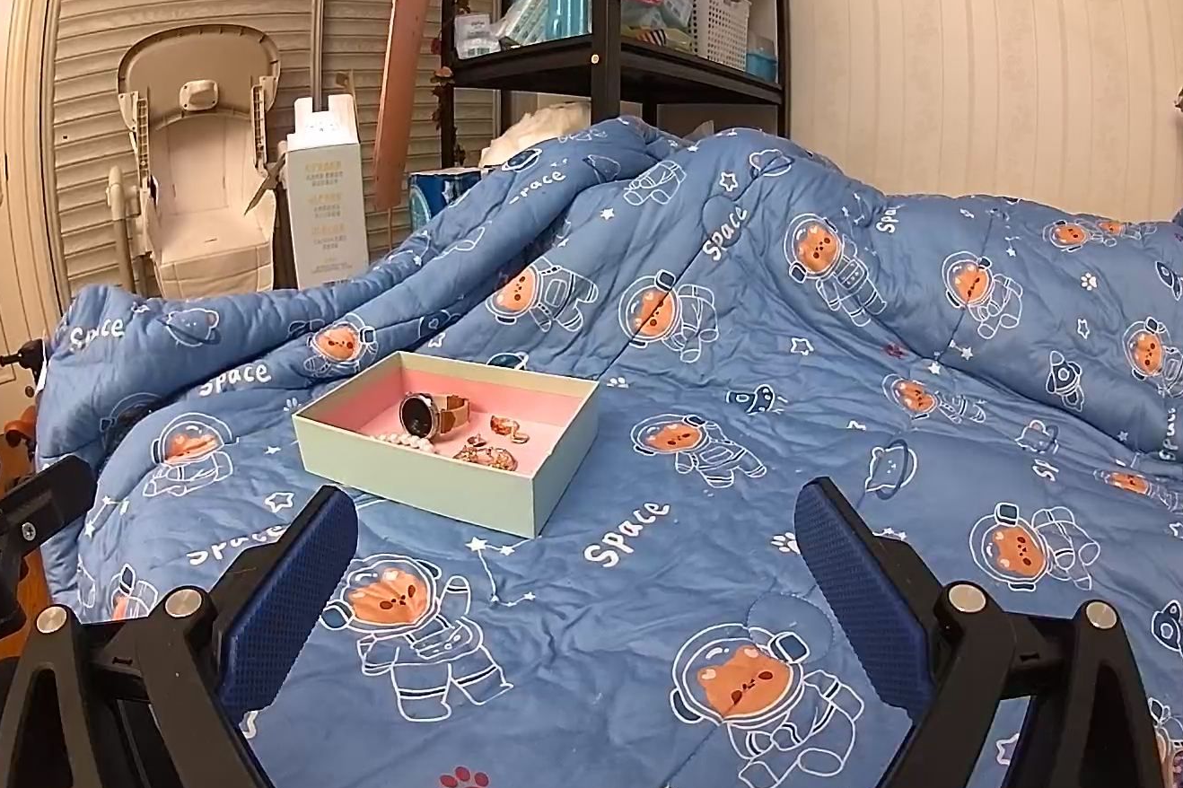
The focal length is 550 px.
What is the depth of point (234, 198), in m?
1.297
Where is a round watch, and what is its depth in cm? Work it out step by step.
Pixel: (425, 414)
Opposite edges: (400, 414), (468, 418)
Size in the image = √((468 - 400)² + (418 - 414)²) = 68 px
Physical size ≈ 5.8 cm
Distance from the camera = focal length × physical size / size in the image = 550 × 5.8 / 68 = 46.9 cm
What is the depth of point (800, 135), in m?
1.388
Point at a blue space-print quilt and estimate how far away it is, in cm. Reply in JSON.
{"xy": [1044, 398], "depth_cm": 41.7}
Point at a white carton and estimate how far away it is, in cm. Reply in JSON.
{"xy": [326, 223], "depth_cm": 74.2}
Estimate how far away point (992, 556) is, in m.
0.267
